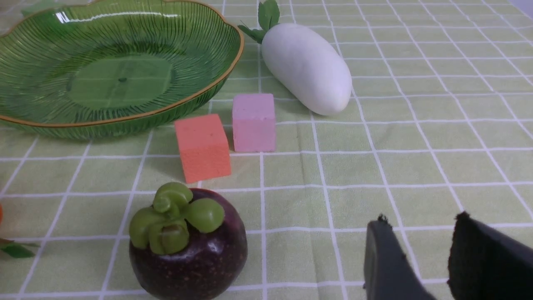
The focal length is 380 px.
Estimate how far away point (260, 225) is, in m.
0.261
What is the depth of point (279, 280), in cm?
23.2
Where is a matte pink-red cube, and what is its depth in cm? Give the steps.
Position in the image: (254, 113)
Endpoints: (254, 93), (254, 151)
Size in pixels = 151 − 93 = 58 px
True size ≈ 4.8 cm
Depth = focal length × true size ÷ size in pixels = 380 × 4.8 ÷ 58 = 31.4 cm
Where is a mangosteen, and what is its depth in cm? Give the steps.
Position in the image: (188, 231)
Endpoints: (130, 241), (246, 241)
Size in pixels = 246 − 130 = 116 px
True size ≈ 6.2 cm
Depth = focal length × true size ÷ size in pixels = 380 × 6.2 ÷ 116 = 20.3 cm
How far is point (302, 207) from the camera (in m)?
0.273
